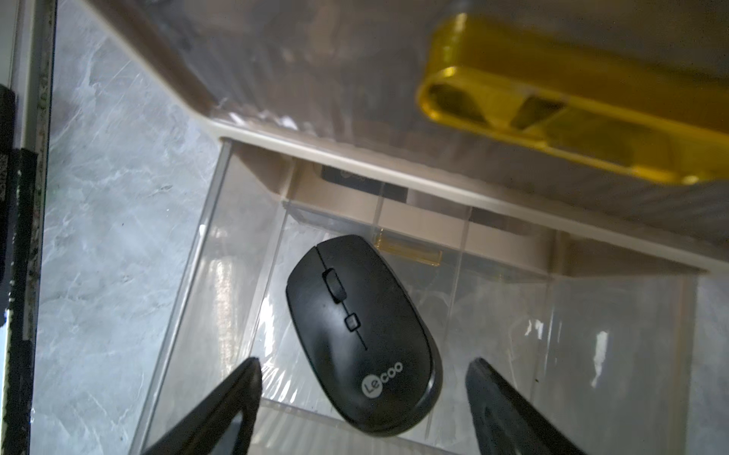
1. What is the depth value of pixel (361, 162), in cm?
Approximately 8.4cm
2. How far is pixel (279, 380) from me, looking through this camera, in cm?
Approximately 22.1cm
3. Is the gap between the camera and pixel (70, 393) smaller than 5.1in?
No
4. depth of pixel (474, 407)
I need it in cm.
Approximately 9.0cm
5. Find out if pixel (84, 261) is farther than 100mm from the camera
Yes
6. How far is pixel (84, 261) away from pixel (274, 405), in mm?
Approximately 218mm
